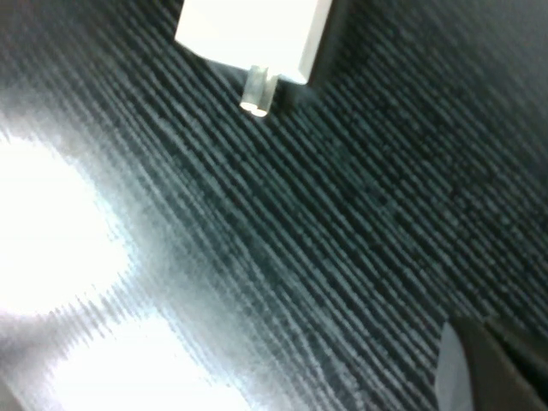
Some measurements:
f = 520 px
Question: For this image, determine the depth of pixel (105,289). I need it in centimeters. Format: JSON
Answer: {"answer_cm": 21.1}

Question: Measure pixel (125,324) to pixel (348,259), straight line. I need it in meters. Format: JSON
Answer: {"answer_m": 0.093}

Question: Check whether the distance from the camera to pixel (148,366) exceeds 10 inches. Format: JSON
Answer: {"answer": false}

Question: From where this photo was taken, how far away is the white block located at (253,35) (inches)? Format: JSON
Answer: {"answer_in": 6.9}

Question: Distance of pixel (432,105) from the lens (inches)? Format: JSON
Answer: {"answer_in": 7.1}

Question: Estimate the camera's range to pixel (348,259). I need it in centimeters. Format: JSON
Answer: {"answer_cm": 18.7}

